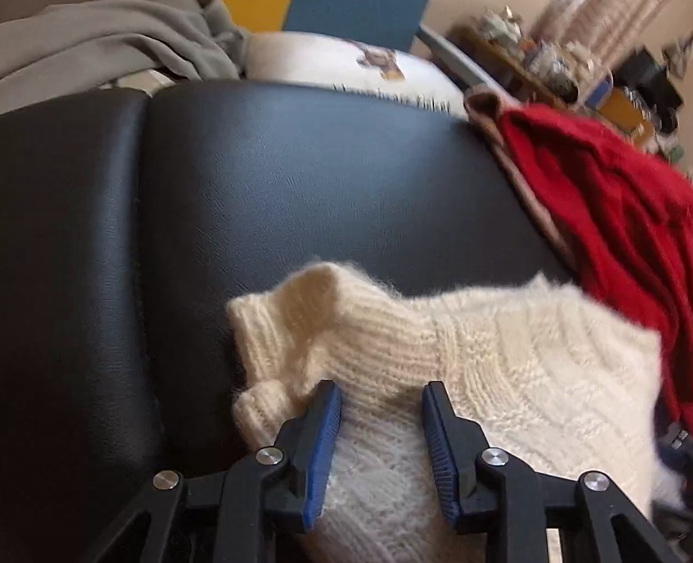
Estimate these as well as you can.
[INFO] closest between the spot at pixel (x=402, y=384) and the spot at pixel (x=456, y=156): the spot at pixel (x=402, y=384)
[INFO] closest between the spot at pixel (x=347, y=526) and the spot at pixel (x=110, y=279): the spot at pixel (x=347, y=526)
[INFO] closest between the spot at pixel (x=395, y=483) and the spot at pixel (x=618, y=157): the spot at pixel (x=395, y=483)
[INFO] lens-to-spot at pixel (x=391, y=182) distance: 26.4 centimetres
